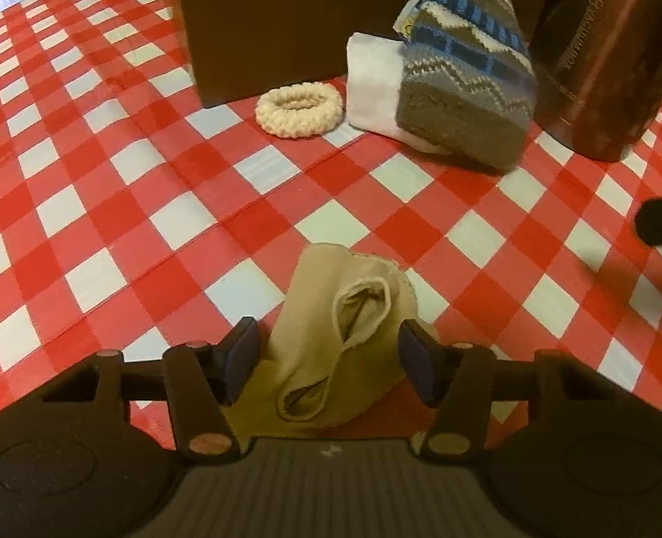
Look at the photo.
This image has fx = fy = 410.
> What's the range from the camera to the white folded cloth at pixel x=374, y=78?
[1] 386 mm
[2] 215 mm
2
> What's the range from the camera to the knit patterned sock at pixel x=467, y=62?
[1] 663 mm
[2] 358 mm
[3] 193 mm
3
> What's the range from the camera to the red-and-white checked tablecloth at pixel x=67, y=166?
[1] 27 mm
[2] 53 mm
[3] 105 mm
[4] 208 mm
4
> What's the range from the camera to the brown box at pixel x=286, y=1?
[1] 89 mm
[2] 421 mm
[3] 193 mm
3
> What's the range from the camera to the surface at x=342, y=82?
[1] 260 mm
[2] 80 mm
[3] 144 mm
1
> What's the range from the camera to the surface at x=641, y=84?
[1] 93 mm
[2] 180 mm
2
